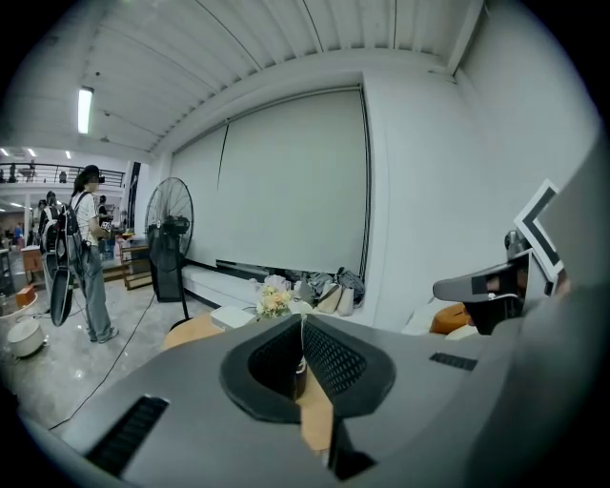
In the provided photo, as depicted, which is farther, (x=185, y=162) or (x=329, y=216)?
(x=185, y=162)

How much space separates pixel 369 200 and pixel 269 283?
47.14 inches

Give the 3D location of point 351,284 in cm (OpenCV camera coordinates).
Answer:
(34.8, 27.1, 99.5)

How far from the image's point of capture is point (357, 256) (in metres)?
1.192

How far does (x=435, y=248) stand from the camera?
2.554ft

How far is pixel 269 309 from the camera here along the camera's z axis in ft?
1.784

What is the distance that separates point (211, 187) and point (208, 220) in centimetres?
44.1

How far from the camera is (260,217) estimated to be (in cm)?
141.1

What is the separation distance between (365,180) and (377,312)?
1060 mm

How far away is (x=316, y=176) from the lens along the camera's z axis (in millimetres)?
1208

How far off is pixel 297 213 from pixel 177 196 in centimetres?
224.4

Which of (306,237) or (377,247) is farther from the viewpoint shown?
(306,237)

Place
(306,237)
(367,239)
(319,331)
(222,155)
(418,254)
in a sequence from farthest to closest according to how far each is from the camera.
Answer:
(222,155)
(306,237)
(367,239)
(418,254)
(319,331)

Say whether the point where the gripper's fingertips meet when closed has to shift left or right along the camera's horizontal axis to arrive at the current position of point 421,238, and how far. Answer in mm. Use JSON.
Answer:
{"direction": "right", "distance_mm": 791}

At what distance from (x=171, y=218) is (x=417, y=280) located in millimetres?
1923

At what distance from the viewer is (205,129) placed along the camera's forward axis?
1545 millimetres

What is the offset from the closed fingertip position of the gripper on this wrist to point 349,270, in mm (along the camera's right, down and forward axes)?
(399, 149, 1115)

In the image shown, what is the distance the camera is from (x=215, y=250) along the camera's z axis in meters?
1.666

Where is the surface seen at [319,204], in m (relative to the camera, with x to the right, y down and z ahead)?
(0.146, -0.380, 1.230)

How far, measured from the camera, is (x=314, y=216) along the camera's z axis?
125.8 cm

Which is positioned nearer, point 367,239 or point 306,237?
point 367,239

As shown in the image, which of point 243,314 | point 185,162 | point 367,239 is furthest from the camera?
point 185,162

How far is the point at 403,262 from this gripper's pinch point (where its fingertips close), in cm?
100.9

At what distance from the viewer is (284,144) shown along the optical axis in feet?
4.123

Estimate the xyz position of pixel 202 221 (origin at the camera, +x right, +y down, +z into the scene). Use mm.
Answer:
(-1369, -351, 1704)

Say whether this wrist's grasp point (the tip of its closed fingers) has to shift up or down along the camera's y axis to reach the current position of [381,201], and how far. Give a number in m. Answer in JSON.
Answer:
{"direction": "up", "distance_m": 0.361}

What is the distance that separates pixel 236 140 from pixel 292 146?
31.24 inches
